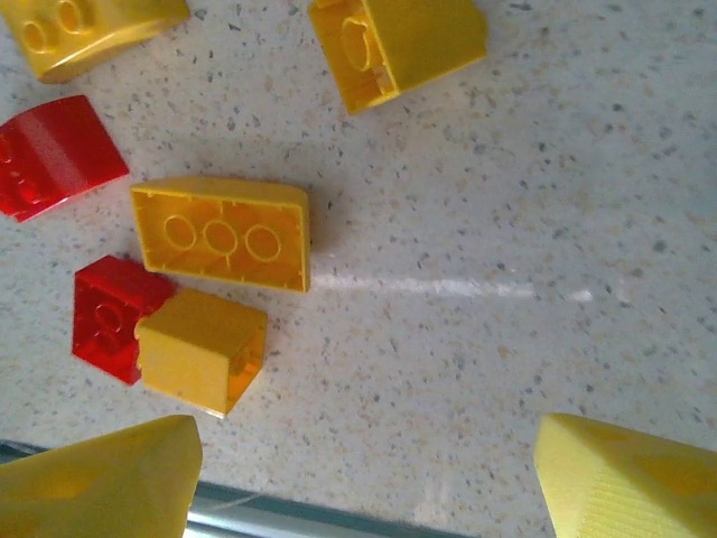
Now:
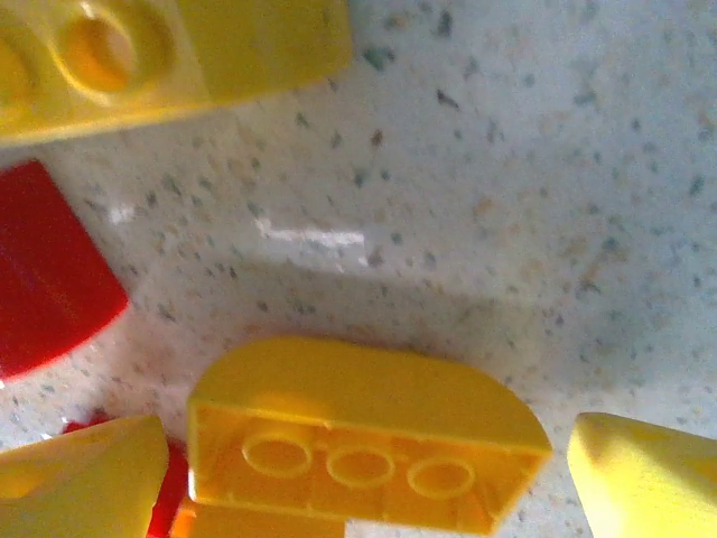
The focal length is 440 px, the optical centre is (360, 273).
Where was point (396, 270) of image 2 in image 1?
[242, 131]
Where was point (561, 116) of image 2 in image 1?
[286, 22]
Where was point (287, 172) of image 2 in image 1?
[179, 81]
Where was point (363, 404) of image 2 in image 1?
[212, 192]
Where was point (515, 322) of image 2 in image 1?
[315, 157]
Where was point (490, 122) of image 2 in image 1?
[256, 34]
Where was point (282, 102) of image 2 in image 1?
[169, 45]
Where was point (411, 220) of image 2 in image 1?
[239, 97]
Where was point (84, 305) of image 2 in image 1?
[103, 166]
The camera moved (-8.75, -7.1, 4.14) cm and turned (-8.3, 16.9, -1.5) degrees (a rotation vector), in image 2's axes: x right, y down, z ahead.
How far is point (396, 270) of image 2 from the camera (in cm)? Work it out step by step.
Same point in image 1: (242, 131)
Lens distortion: small
Corrected for the turn = (242, 131) rotated by (8.3, -16.9, 1.5) degrees = (77, 24)
Disparity in x = 77 - 396 = -319 px
Pixels from centre = 77 - 360 = -283 px
Depth = (focal length * move right - pixels from centre * move ahead) / disparity = (440 * (-8.75) - (-283) * 4.14) / (-319) = (-3850 - (-1171.62)) / (-319) = -2678.38 / (-319) = 8.4 cm
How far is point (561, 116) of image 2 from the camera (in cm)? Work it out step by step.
Same point in image 1: (286, 22)
Lens distortion: small
Corrected for the turn = (286, 22) rotated by (8.3, -16.9, 1.5) degrees = (133, -109)
Disparity in x = 133 - 561 = -428 px
Pixels from centre = 133 - 360 = -227 px
Depth = (focal length * move right - pixels from centre * move ahead) / disparity = (440 * (-8.75) - (-227) * 4.14) / (-428) = (-3850 - (-939.78)) / (-428) = -2910.22 / (-428) = 6.8 cm
